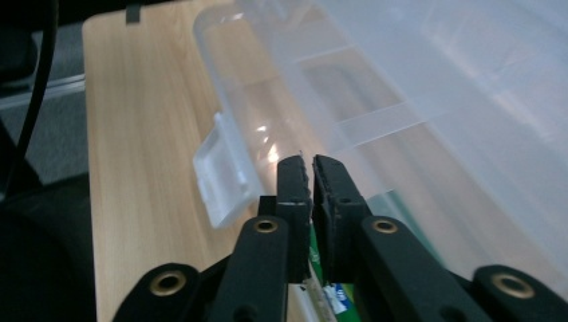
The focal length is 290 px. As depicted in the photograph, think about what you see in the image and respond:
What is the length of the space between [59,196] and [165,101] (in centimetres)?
19.3

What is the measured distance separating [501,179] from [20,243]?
50.4cm

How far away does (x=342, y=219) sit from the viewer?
0.077 m

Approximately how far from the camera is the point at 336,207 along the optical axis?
77 millimetres

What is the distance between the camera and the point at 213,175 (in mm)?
224

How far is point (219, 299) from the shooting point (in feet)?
0.163

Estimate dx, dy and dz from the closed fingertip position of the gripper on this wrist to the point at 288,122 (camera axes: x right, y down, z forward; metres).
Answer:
(-0.003, -0.049, 0.217)

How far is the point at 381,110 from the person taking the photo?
13.61 inches

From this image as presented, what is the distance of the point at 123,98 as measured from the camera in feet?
1.134

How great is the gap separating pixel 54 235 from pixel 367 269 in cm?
39.0

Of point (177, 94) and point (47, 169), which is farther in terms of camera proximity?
point (47, 169)

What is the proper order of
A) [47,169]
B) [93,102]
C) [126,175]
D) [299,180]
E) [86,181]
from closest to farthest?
[299,180], [126,175], [93,102], [86,181], [47,169]

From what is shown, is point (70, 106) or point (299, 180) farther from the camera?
point (70, 106)

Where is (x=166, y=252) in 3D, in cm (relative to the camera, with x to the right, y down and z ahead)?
(-10.0, 7.9, 24.9)

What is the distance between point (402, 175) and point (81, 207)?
0.386 meters

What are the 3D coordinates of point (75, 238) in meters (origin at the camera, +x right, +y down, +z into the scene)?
(-0.239, 0.089, 0.332)

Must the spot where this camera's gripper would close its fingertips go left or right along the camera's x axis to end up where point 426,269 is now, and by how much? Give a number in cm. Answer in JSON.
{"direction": "right", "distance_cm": 1.9}

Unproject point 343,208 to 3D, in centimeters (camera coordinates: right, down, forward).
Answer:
(1.6, 1.3, 7.7)

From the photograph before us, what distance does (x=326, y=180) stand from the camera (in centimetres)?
9.2

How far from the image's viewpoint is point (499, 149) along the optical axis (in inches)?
12.46

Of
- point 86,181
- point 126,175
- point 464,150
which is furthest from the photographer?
point 86,181

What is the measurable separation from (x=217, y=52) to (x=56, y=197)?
0.283m

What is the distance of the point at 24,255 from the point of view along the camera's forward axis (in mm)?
294

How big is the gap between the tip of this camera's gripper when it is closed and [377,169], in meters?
0.220

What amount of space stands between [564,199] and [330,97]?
0.258m

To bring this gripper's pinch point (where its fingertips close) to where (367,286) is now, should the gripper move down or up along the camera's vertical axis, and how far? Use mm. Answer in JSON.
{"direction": "down", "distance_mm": 24}
